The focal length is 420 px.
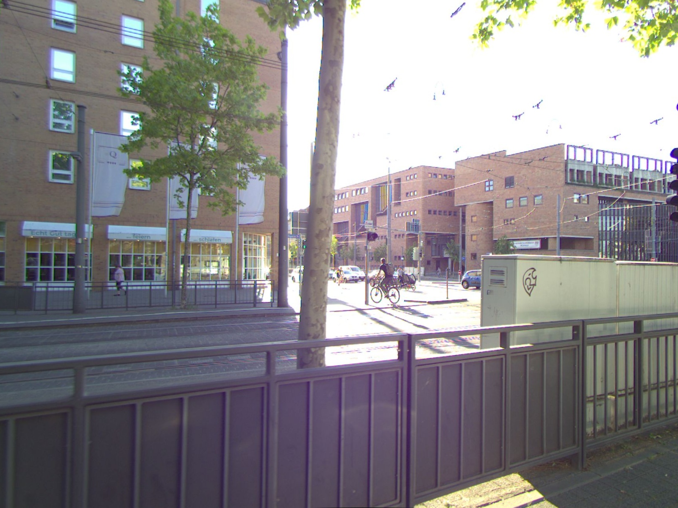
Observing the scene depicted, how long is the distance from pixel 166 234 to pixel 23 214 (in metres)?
7.02

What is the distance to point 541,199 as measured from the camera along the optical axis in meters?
64.0

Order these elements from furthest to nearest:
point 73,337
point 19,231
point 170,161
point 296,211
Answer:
point 19,231, point 170,161, point 73,337, point 296,211

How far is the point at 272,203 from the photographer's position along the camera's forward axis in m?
29.7

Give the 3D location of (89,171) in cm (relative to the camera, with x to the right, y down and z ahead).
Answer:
(-1202, -382, 2115)

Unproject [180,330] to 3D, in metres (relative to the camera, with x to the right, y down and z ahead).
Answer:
(-3.64, 1.70, 9.93)

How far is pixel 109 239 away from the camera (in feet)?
84.6

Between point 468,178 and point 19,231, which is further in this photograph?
point 468,178

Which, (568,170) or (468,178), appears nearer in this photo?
(568,170)

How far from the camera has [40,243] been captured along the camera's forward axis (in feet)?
80.1

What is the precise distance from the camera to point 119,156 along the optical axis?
71.3 feet

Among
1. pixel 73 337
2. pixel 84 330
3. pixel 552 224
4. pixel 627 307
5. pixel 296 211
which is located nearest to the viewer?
pixel 296 211

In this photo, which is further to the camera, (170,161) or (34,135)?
(34,135)

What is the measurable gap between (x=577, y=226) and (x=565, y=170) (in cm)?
847

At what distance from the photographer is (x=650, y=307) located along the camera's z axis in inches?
138

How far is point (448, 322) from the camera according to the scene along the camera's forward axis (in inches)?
440

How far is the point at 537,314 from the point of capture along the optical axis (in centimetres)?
298

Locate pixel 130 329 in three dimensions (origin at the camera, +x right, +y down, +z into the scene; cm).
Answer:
(-478, 168, 999)

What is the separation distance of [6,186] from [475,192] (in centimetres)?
6643

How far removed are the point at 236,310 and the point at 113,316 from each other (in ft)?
10.5

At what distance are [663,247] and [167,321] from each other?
259ft

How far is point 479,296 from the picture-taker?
3160 millimetres

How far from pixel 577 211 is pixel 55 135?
6539cm
